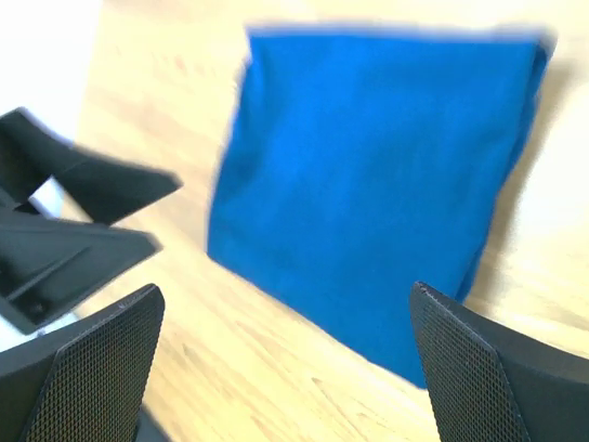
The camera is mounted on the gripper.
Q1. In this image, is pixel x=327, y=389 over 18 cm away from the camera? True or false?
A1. true

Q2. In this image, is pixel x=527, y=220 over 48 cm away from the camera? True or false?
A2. false

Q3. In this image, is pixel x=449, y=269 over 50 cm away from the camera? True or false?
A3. false

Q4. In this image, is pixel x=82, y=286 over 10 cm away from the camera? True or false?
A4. true

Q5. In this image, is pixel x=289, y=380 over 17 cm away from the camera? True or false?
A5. true

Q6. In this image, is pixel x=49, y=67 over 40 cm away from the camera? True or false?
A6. true

